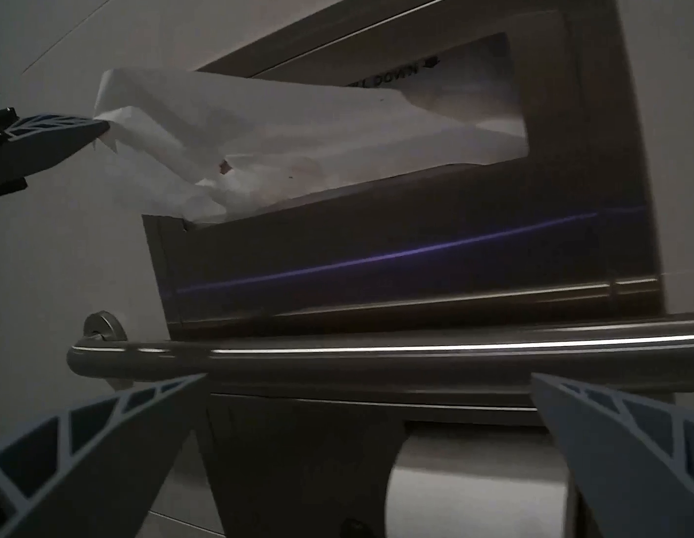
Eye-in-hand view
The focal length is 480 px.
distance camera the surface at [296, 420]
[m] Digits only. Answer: 0.418
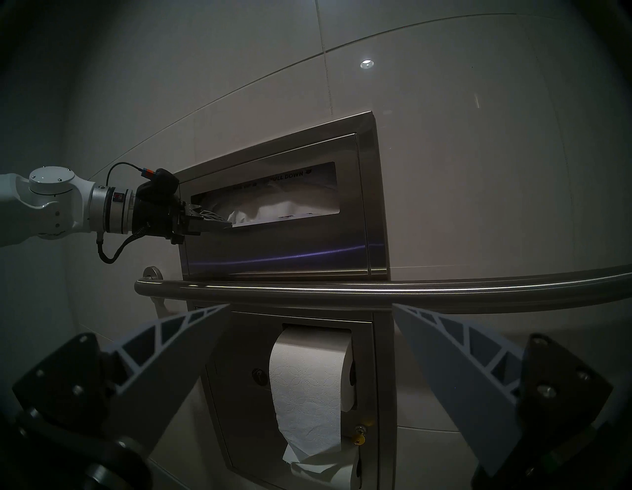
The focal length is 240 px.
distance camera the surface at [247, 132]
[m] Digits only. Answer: 0.416
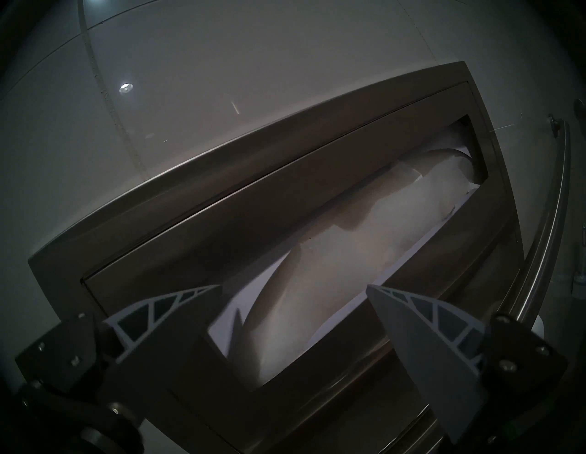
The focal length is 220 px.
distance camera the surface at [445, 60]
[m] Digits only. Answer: 0.210
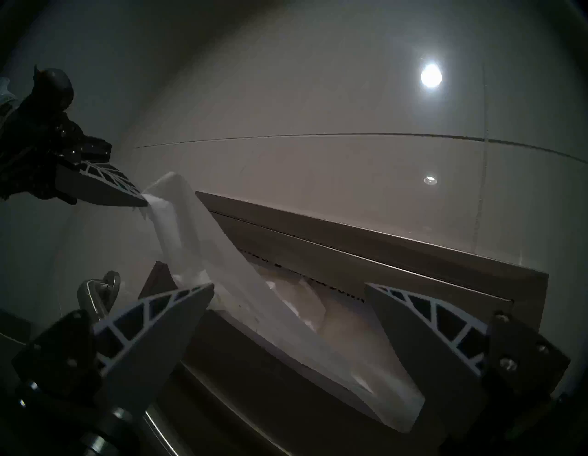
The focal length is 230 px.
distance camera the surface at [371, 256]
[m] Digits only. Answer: 0.187
